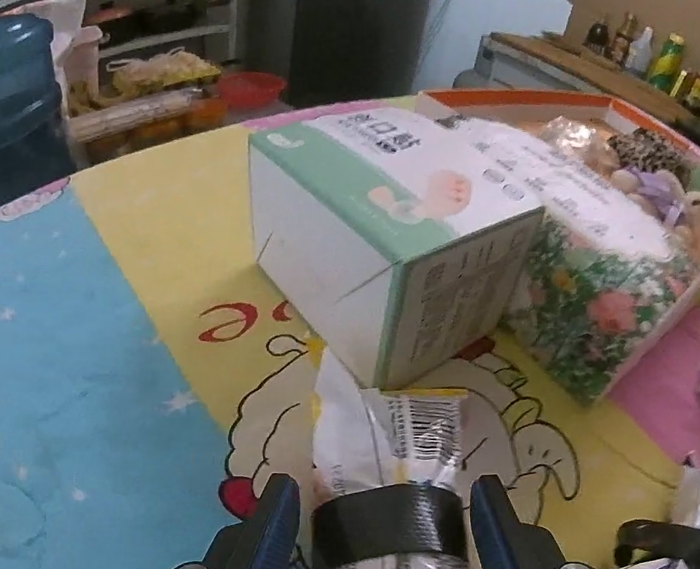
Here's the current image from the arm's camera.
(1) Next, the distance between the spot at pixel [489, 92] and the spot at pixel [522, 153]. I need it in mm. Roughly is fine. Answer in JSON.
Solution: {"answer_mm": 192}
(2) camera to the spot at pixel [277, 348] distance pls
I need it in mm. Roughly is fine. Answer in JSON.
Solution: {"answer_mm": 173}
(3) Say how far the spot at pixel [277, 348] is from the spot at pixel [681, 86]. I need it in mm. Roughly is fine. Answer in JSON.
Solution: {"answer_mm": 1617}
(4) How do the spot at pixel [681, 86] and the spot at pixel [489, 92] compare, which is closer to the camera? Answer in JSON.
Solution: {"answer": "spot at pixel [489, 92]"}
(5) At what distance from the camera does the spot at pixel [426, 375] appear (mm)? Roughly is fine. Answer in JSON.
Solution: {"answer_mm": 168}
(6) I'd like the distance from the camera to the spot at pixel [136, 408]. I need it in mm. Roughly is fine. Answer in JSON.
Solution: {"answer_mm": 149}
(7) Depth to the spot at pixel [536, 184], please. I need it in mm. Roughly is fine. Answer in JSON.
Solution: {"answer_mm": 174}
